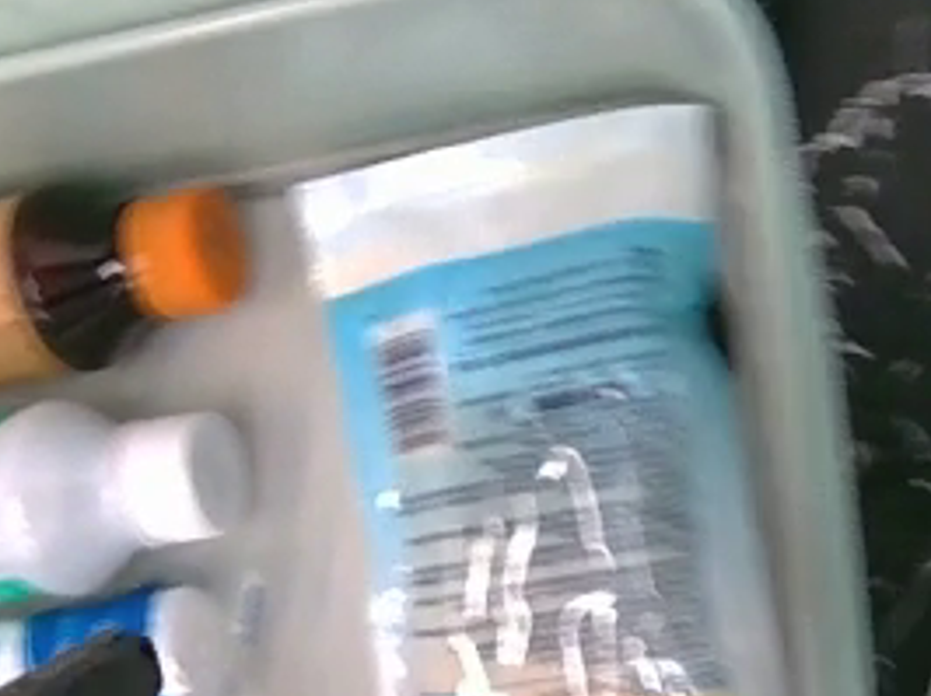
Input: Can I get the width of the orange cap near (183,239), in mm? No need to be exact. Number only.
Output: 28
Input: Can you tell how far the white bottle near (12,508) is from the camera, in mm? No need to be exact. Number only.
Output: 303
